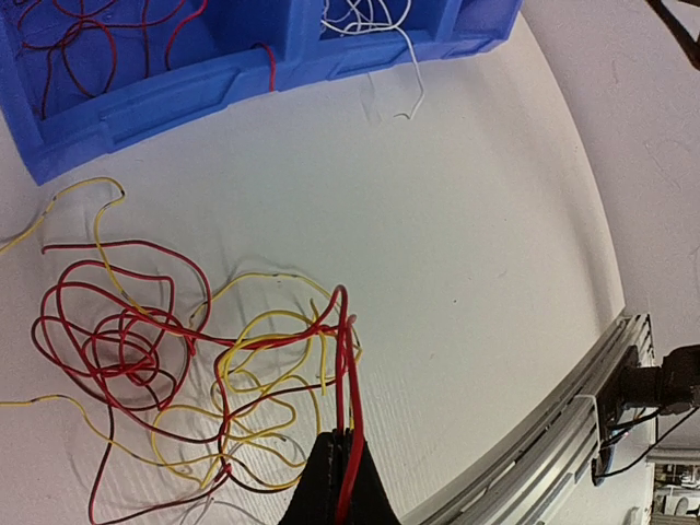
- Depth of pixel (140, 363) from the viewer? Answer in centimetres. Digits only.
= 17.0
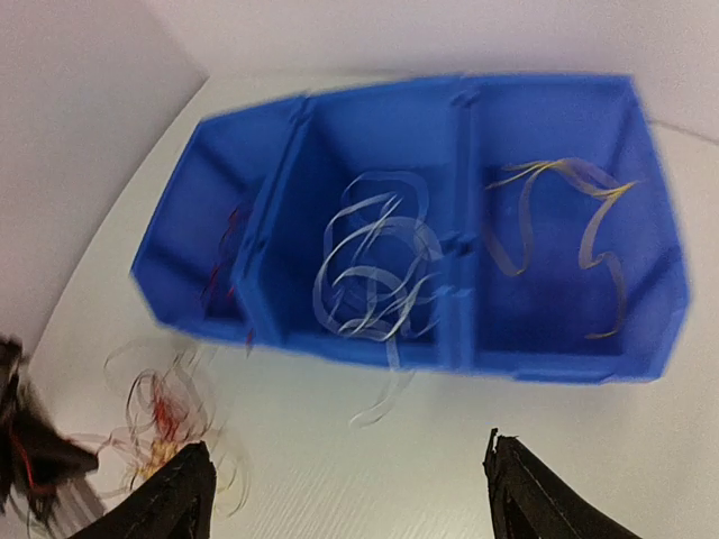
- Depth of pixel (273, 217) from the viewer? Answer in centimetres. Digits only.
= 34.3
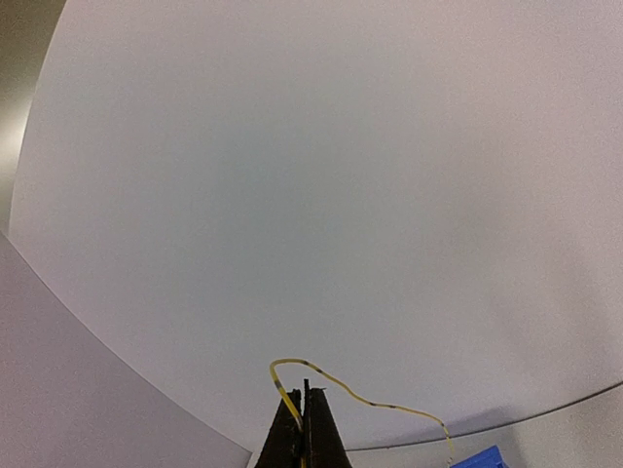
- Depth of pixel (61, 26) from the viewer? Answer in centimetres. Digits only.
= 29.0
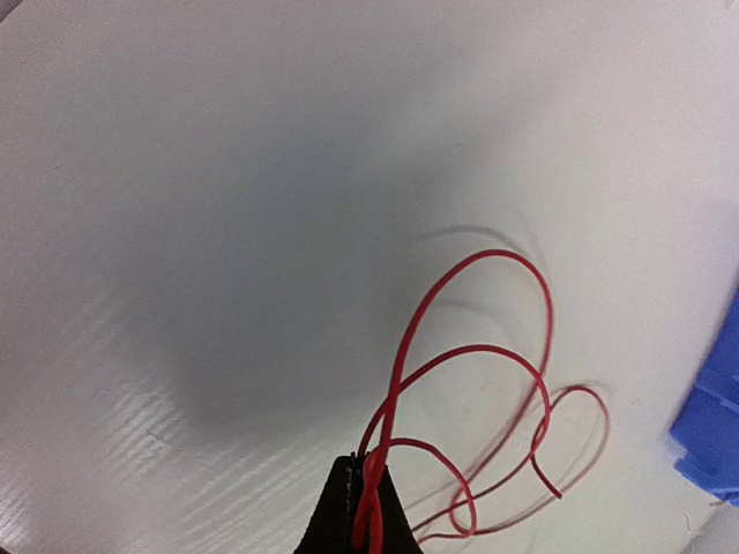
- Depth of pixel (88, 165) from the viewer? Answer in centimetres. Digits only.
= 7.9
